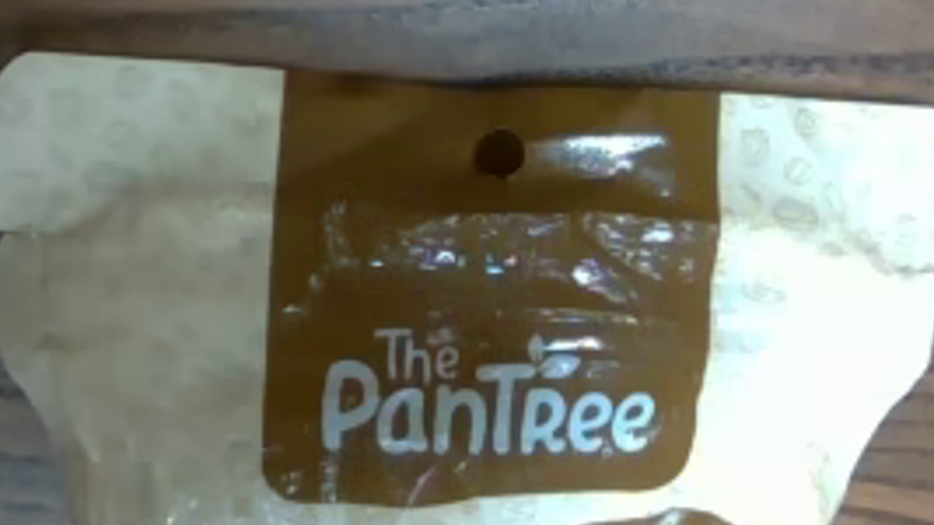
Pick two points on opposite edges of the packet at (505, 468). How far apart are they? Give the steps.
Real size ≈ 13.5 cm
Edge pixels: (71, 468), (851, 468)
Size in pixels = 851 − 71 = 780 px
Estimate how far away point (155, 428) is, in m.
0.173
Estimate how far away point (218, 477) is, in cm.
17.4
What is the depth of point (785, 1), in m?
0.189
